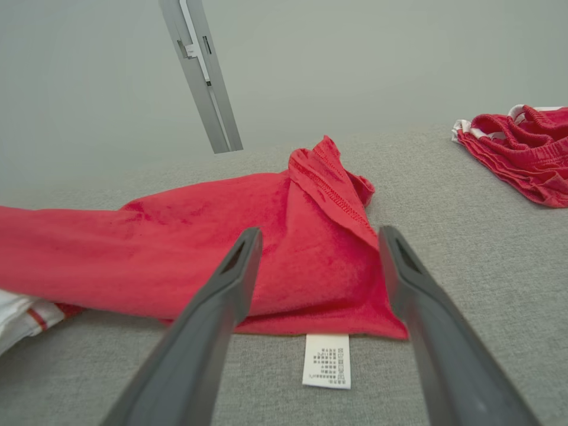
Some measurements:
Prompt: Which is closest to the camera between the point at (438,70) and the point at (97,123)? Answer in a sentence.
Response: Between the point at (438,70) and the point at (97,123), the lens is nearest to the point at (438,70).

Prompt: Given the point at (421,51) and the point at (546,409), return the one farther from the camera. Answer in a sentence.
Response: Between the point at (421,51) and the point at (546,409), the one lying at greater depth is the point at (421,51).

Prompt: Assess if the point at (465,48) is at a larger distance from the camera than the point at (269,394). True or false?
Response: true

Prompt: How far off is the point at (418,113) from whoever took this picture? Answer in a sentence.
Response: From the lens, the point at (418,113) is about 68.3 cm away.

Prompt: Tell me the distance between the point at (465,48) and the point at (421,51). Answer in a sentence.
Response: The 3D distance between the point at (465,48) and the point at (421,51) comes to 10.0 cm.

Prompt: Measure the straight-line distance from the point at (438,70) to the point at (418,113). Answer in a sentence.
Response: Taking depth into account, the point at (438,70) and the point at (418,113) are 10.0 cm apart.

